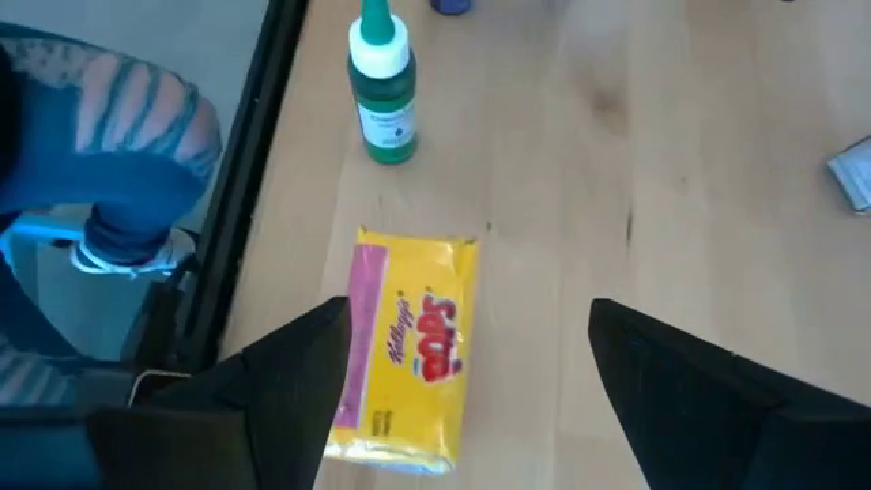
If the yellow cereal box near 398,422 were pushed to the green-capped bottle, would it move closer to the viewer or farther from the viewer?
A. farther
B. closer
A. farther
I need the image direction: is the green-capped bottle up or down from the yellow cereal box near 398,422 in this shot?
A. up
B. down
A. up
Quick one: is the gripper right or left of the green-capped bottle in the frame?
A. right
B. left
A. right
